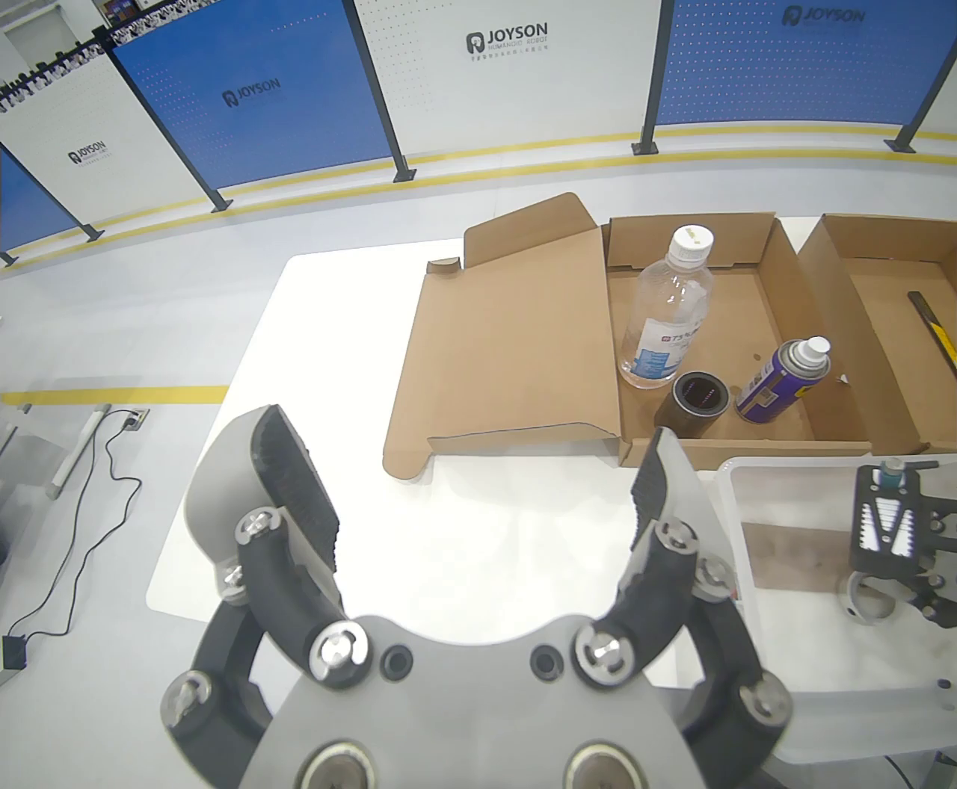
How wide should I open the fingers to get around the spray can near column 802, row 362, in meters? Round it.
0.04 meters
